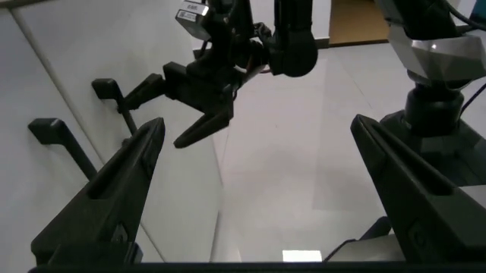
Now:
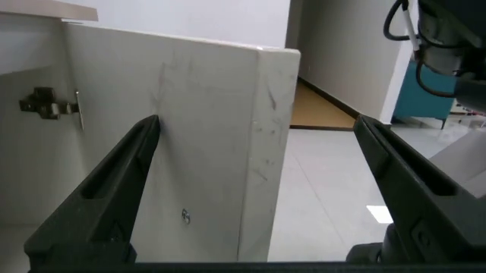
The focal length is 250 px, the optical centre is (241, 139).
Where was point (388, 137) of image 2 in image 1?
on the gripper
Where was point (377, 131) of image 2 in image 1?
on the gripper
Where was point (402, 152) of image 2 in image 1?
on the gripper
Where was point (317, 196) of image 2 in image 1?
[369, 106]
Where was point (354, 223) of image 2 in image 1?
hidden
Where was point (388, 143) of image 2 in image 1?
on the gripper
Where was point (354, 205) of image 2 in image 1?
hidden
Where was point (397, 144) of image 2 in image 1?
on the gripper
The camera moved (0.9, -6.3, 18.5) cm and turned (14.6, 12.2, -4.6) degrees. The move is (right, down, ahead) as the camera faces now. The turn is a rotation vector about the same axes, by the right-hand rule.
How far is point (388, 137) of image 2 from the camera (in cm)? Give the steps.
Same point in image 1: it moves with the camera, so can't triangulate
Depth by eye ≈ 10.4 cm
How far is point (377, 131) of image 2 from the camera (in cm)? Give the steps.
Same point in image 1: it moves with the camera, so can't triangulate
Depth by eye ≈ 10.8 cm
